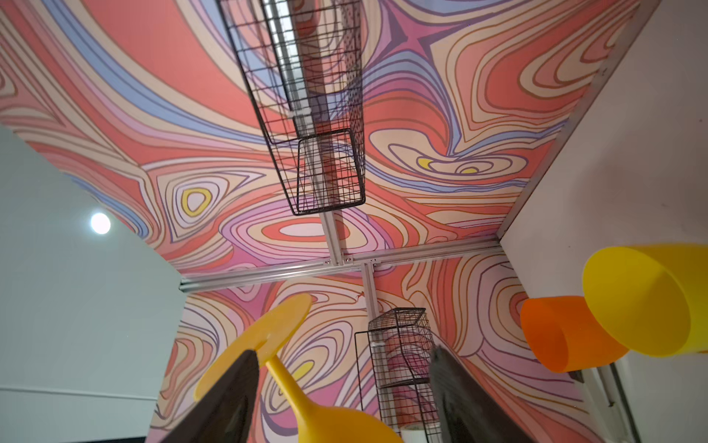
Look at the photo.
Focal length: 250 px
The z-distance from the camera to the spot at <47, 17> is 30.9 centimetres.
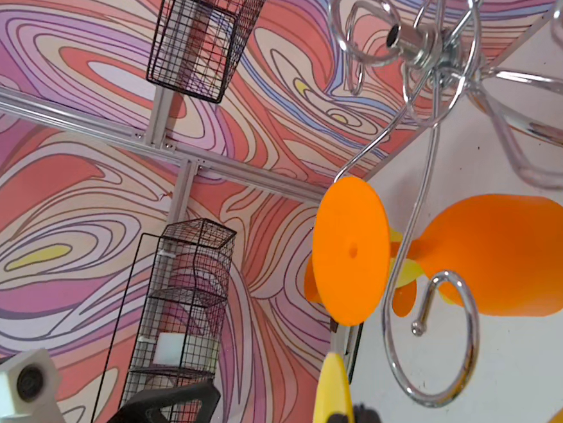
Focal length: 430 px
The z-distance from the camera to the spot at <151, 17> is 72.2 centimetres.
